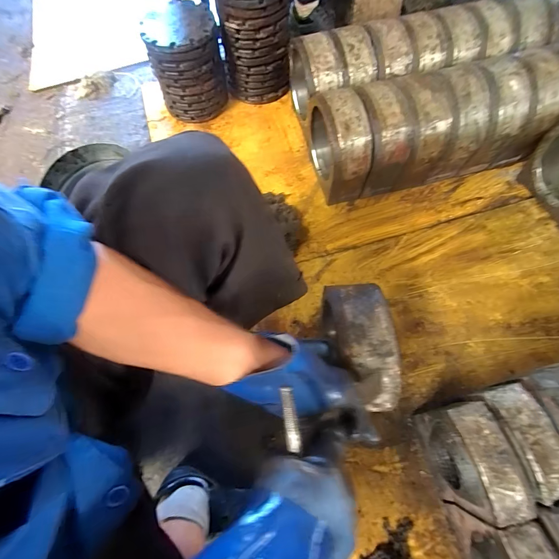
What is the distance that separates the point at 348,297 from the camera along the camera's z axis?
522 mm

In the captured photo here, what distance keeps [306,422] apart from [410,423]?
39.9cm

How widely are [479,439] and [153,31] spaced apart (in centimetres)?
115.7

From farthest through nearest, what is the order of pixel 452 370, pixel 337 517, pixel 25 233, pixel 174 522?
pixel 452 370, pixel 174 522, pixel 337 517, pixel 25 233

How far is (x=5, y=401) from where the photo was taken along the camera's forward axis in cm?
19.7

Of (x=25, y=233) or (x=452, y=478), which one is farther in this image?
(x=452, y=478)

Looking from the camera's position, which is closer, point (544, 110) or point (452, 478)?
point (452, 478)

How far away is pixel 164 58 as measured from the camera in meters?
0.812

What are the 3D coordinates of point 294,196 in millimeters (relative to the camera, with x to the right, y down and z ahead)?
(45, -241, 892)

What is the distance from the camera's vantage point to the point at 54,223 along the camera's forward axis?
24.6 cm

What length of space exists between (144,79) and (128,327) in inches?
44.37

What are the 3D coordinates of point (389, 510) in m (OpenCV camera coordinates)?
(0.206, 0.435, 0.578)

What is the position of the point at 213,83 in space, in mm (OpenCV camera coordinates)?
(-198, -585, 920)

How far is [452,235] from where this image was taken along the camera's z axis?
797 millimetres

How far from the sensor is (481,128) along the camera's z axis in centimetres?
69.9

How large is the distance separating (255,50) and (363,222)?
578 mm

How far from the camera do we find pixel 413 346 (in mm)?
695

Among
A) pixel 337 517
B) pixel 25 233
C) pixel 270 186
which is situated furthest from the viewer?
pixel 270 186

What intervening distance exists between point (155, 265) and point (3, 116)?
1182 mm

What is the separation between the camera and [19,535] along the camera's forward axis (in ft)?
0.605

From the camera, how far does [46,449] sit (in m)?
0.217

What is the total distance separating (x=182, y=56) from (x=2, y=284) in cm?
84.0

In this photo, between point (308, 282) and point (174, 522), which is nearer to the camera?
point (174, 522)
